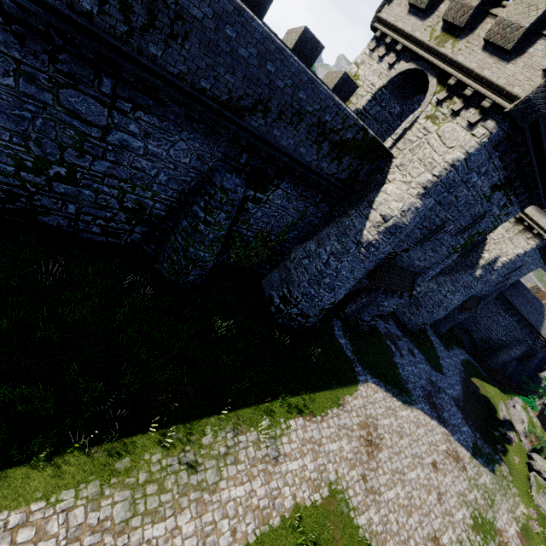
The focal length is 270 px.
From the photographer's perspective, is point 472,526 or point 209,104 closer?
point 209,104

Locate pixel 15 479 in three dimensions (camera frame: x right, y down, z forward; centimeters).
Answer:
(-628, 505, 666)

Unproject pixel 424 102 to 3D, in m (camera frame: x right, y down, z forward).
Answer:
(6.94, -7.80, 12.52)

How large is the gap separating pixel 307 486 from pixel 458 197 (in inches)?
575

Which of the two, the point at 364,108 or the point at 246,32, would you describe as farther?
the point at 364,108

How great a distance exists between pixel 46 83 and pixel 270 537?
15.5m

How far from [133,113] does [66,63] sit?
1.84m

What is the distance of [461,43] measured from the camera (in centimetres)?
1130

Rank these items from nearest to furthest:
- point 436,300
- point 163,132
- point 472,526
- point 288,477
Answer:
point 163,132 < point 288,477 < point 472,526 < point 436,300

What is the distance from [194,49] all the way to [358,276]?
11.7 metres

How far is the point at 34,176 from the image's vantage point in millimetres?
9328

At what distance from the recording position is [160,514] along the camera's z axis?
308 inches

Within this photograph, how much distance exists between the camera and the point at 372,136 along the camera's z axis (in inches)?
470

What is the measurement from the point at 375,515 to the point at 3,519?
1330cm

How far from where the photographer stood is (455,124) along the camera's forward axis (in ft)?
37.7

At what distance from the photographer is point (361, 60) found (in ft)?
51.3

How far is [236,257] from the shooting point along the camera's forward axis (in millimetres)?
16266

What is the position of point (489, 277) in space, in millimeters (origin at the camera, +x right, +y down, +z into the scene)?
(20609, 447, 26016)

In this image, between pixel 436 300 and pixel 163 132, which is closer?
pixel 163 132

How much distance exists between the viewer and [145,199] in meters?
11.4

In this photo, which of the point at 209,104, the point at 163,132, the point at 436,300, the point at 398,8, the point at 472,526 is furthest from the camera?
the point at 436,300

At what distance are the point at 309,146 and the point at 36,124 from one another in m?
9.19

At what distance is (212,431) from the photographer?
1012cm
